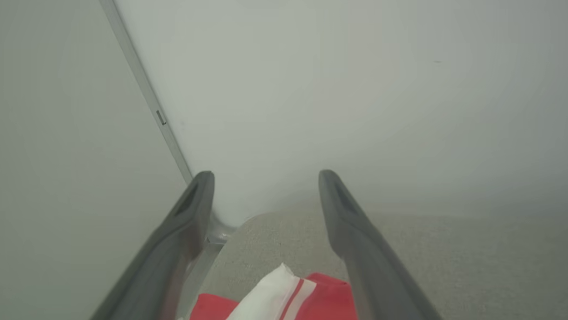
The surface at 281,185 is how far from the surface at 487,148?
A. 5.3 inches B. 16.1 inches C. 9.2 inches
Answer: B. 16.1 inches
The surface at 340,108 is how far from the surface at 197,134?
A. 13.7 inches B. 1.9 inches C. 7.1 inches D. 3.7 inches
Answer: A. 13.7 inches
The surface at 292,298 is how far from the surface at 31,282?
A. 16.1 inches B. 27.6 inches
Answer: A. 16.1 inches
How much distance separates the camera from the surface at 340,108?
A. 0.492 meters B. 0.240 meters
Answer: A. 0.492 meters
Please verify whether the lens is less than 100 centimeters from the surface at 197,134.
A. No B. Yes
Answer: B. Yes
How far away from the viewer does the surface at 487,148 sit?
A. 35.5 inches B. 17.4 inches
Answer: B. 17.4 inches
